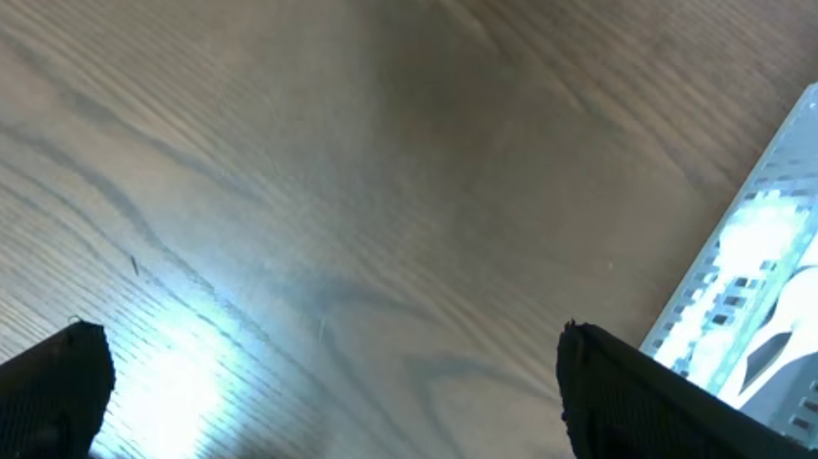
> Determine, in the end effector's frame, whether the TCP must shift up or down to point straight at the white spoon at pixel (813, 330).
Down
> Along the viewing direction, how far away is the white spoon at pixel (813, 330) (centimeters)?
37.3 centimeters
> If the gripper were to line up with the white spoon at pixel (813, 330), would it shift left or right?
Right
